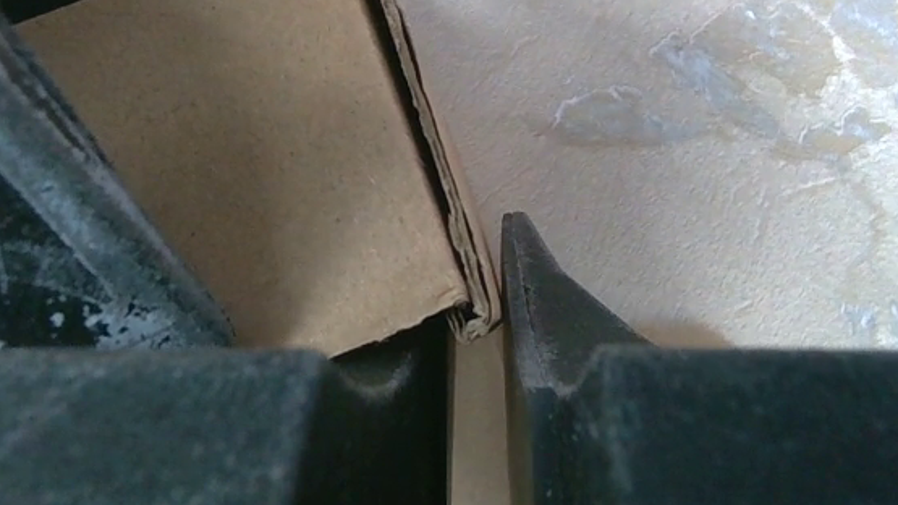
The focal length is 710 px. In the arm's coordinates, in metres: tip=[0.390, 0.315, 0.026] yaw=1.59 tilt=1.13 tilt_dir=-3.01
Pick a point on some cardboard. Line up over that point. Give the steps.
Cardboard: pixel (235, 65)
Going straight down, the gripper lands at: (481, 225)
Error right in the image ~ -0.009 m
Error up in the image ~ 0.009 m
Image right, in the arm's axes = (cos(yaw), sin(yaw)) = (cos(1.59), sin(1.59)) = (-0.019, 1.000)
Image up, in the arm's axes = (-sin(yaw), cos(yaw)) = (-1.000, -0.019)
Move = error right * image right + error up * image up = -0.009 * (-0.019, 1.000) + 0.009 * (-1.000, -0.019) = (-0.009, -0.009) m
New position = tip + move = (0.390, 0.315) + (-0.009, -0.009) = (0.381, 0.306) m
Length of the move = sqrt((-0.009)**2 + (-0.009)**2) = 0.013 m
Lined up to begin with (within 0.02 m)? 0.013 < 0.02, so yes
